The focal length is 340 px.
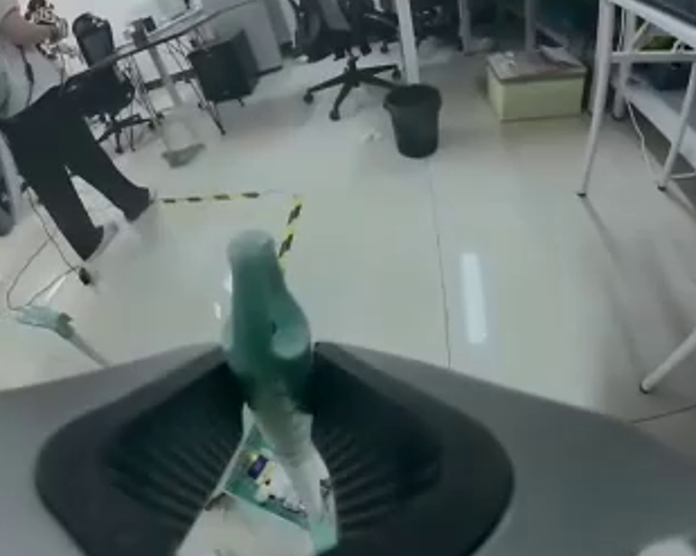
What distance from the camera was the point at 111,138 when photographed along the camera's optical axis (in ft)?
7.64

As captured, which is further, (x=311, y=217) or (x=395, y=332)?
(x=311, y=217)

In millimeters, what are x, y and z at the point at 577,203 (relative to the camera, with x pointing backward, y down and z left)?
(-1131, -222, -831)

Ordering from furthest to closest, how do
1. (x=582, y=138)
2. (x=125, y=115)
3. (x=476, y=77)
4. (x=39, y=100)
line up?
(x=125, y=115) → (x=476, y=77) → (x=582, y=138) → (x=39, y=100)

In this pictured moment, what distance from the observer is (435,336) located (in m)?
0.98

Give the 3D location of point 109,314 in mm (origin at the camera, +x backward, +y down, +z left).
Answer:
(-1185, 192, 936)

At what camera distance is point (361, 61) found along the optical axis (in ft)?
7.49

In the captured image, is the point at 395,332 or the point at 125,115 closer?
the point at 395,332

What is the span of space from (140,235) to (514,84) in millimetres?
1905

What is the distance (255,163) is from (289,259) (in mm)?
742

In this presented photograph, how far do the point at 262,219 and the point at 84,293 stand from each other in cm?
89.0

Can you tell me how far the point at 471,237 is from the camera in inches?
45.31

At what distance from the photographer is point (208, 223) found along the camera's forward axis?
143.2 centimetres

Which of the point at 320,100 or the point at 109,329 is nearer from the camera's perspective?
the point at 109,329

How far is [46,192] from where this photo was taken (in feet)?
3.50

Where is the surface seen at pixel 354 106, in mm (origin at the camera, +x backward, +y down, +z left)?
(-1851, -1000, -68)

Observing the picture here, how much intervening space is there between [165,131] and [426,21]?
2215 millimetres

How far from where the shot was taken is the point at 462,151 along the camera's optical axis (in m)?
1.42

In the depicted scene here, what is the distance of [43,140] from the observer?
3.103 ft

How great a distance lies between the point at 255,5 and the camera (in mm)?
2090

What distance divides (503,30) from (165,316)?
2.92 meters

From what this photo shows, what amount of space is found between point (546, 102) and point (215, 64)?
2.22 meters

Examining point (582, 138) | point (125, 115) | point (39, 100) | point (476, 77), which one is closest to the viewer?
point (39, 100)
